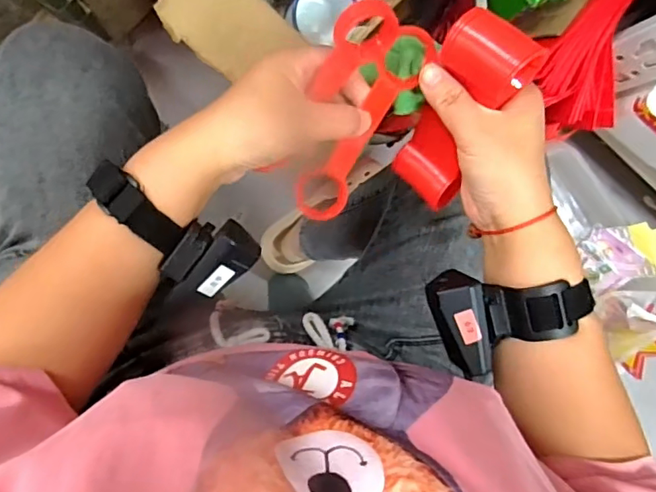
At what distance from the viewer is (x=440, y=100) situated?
328 millimetres

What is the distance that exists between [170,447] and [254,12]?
42.7 centimetres

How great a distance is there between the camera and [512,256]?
1.121ft

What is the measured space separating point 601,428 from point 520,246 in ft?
0.413

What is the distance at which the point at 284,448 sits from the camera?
0.210 m

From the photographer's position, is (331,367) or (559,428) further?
(559,428)

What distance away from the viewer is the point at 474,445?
0.227 metres

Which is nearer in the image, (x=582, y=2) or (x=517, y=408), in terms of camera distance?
(x=517, y=408)

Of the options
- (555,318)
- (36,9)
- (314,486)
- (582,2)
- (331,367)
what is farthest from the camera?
(36,9)

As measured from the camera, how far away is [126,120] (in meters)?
0.430

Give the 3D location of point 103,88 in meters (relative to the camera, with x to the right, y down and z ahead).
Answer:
(-0.184, -0.129, 0.415)

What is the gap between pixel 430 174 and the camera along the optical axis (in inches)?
15.21

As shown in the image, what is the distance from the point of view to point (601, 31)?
0.680 metres

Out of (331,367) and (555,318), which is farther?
(555,318)

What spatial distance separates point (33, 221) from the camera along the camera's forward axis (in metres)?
0.401

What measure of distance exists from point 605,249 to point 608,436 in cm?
61.4

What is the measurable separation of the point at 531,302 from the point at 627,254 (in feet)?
2.094

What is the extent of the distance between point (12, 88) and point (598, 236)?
83.1 cm

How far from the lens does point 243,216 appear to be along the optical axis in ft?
3.025

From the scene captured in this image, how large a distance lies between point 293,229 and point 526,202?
1.845 feet

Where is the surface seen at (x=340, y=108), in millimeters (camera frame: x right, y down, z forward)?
(8, -90, 336)

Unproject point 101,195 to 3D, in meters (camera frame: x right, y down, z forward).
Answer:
(-0.134, -0.030, 0.300)

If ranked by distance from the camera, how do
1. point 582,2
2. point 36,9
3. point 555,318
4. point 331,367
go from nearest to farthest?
point 331,367
point 555,318
point 582,2
point 36,9
